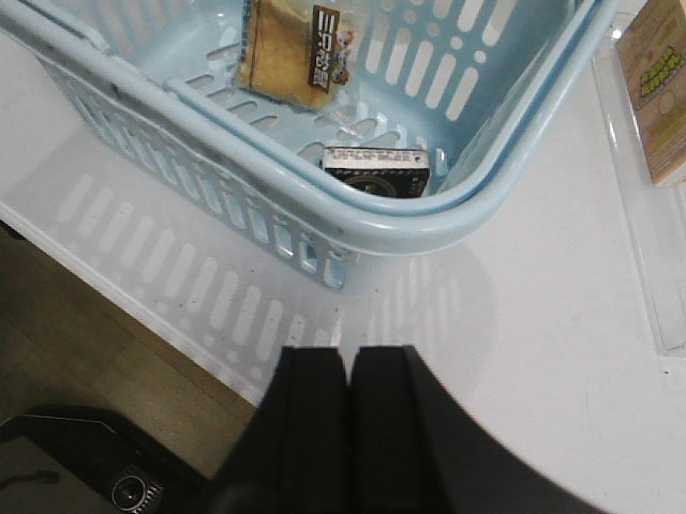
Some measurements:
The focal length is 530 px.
Relative to the camera, pixel (123, 352) sits at a depth of 1171 millimetres.
Seen from the camera, pixel (234, 244) lies at a depth of 387 millimetres.
The vector from pixel (234, 244) to pixel (89, 375) has a length of 931 millimetres.
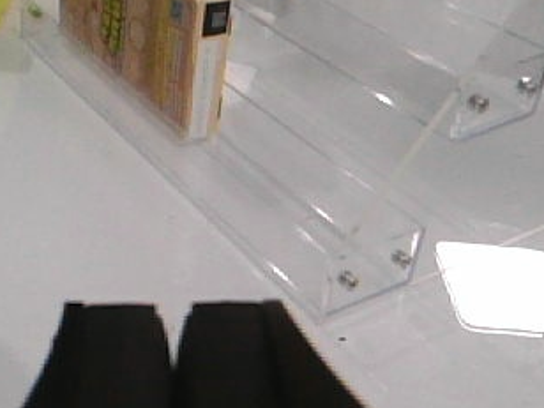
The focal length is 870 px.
Relative to the camera, pixel (94, 276) sits at a depth of 378 millimetres.
Seen from the camera, pixel (62, 334) lies at a depth of 102 millimetres.
The vector from pixel (62, 334) to pixel (94, 276) has a length of 281 millimetres.
